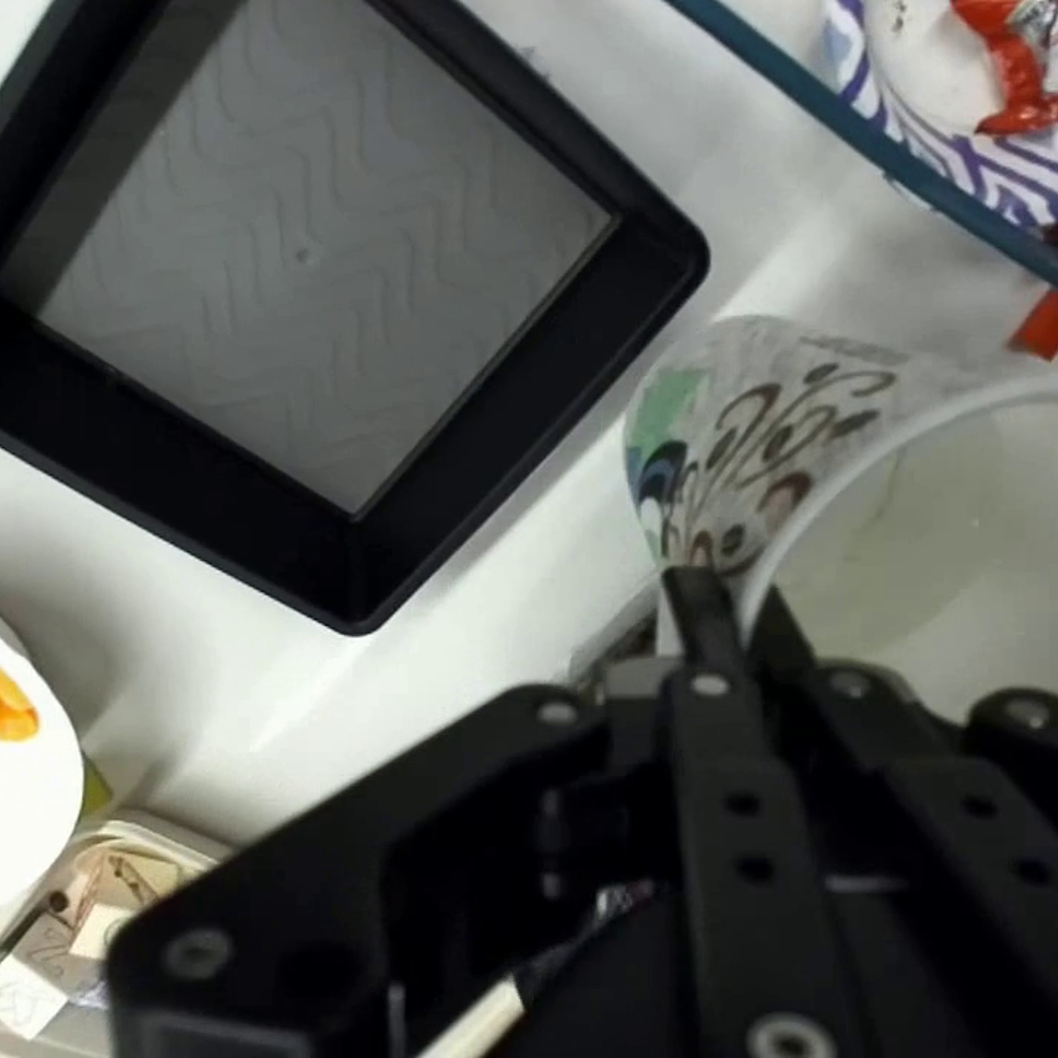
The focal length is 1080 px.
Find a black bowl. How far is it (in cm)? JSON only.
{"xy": [157, 443], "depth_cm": 34.2}
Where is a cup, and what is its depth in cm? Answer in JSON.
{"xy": [767, 426], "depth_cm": 18.2}
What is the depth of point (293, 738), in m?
0.440
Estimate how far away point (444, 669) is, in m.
0.434
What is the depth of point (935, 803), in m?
0.098
